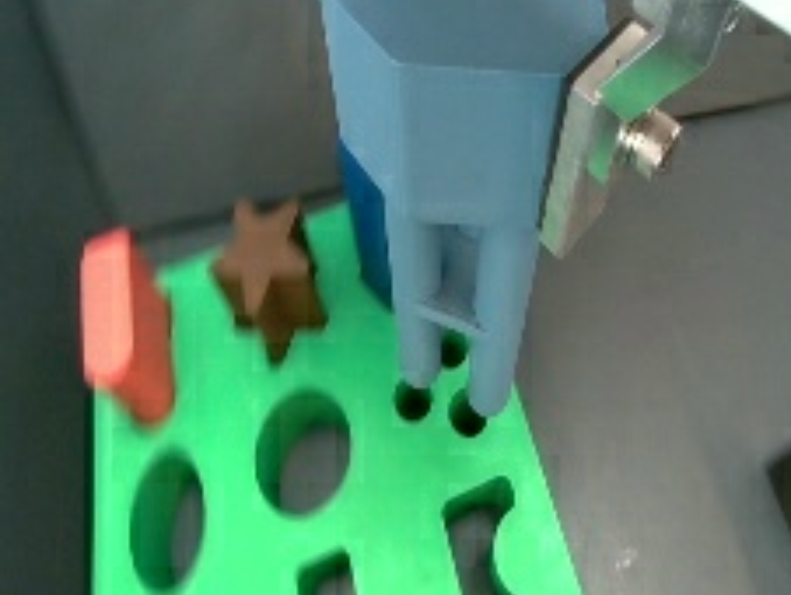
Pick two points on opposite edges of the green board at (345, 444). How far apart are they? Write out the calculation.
Actual size ≈ 23.8 cm
Edges: (96, 444), (530, 444)
Size in the image = 530 − 96 = 434 px
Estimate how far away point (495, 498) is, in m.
0.32
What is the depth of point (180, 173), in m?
0.40
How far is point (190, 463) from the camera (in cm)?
31.5
